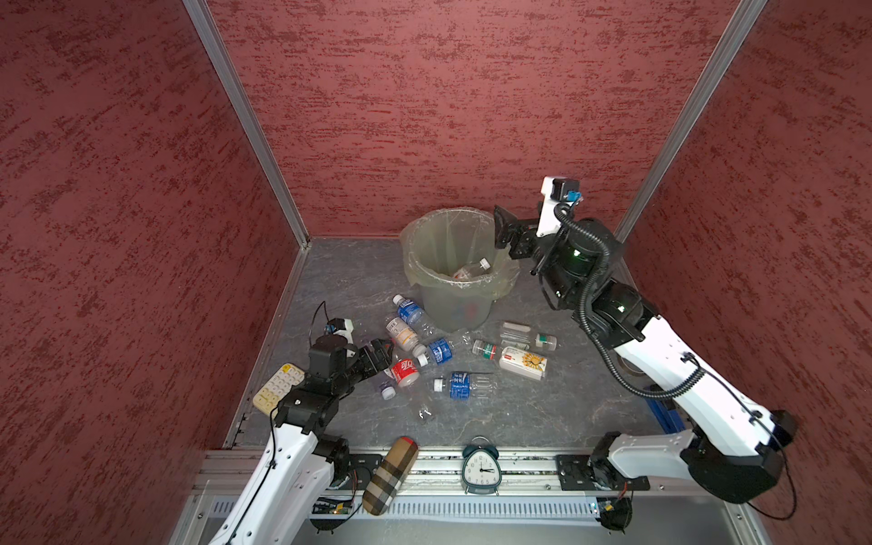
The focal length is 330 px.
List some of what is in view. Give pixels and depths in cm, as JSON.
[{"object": "plaid cylindrical case", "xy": [385, 483], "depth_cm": 71.3}]
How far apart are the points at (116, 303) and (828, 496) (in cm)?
128.7
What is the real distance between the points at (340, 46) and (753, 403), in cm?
100.8
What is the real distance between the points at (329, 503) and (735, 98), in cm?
132.1
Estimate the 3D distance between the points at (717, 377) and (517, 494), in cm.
52.4
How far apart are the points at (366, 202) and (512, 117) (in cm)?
55.0
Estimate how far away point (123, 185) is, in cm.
57.3
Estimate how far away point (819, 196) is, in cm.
59.5
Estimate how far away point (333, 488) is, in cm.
72.4
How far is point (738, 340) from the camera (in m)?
0.757
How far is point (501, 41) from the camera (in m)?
0.761
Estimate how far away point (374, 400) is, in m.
0.870
